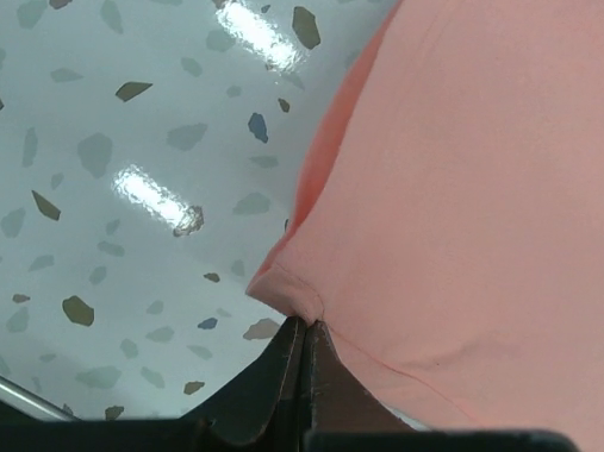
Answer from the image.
The image puts the spot at pixel 24,10 at a depth of 24cm.
Judging by eye, the spot at pixel 129,394 is 27cm from the camera.
The camera's distance to the spot at pixel 98,146 comes out to 25cm.
The distance from the camera to the spot at pixel 55,98 is 24cm.
Measured point to point, the spot at pixel 24,10 and the spot at pixel 98,146 are 7cm apart.
Judging by eye, the spot at pixel 37,4 is 24cm from the camera.
